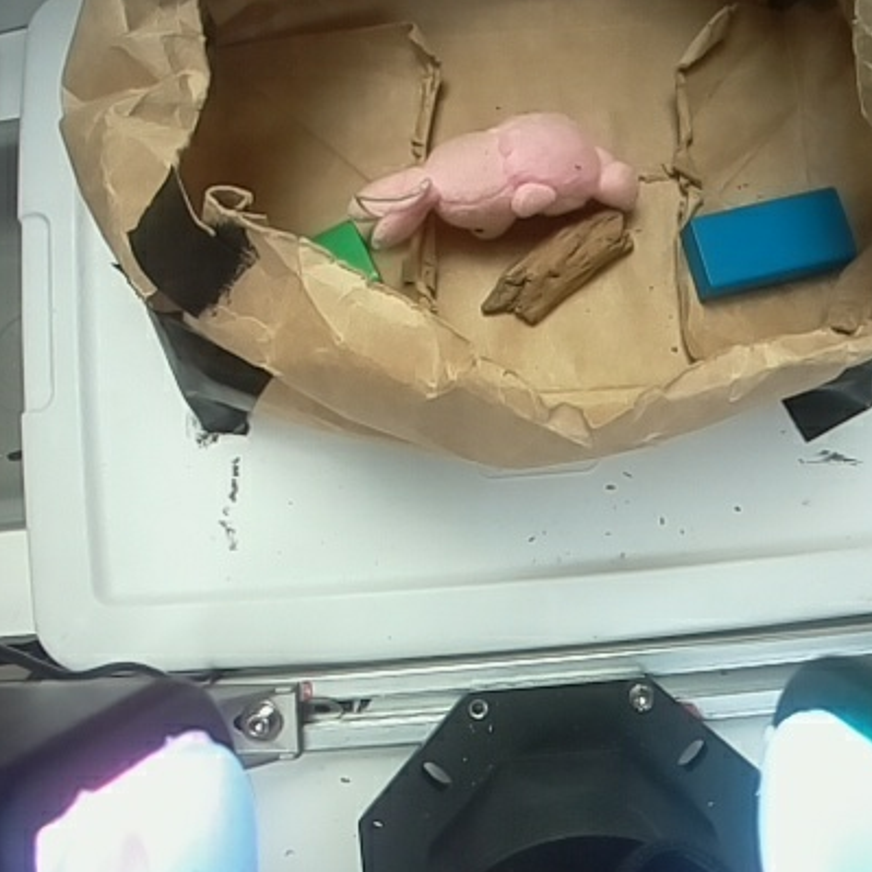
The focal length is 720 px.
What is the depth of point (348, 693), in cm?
27.4
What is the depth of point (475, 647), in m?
0.278
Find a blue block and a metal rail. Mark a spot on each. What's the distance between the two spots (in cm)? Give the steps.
Blue block: at (770, 239), depth ≈ 27.0 cm
Metal rail: at (689, 661), depth ≈ 27.0 cm
Gap in the image plane ≈ 16.3 cm
Depth gap = 27.0 - 27.0 = 0.0 cm
Distance = √(gap in the image plane² + depth gap²) = √(16.3² + 0.0²) = 16.3 cm
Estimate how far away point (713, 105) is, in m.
0.284
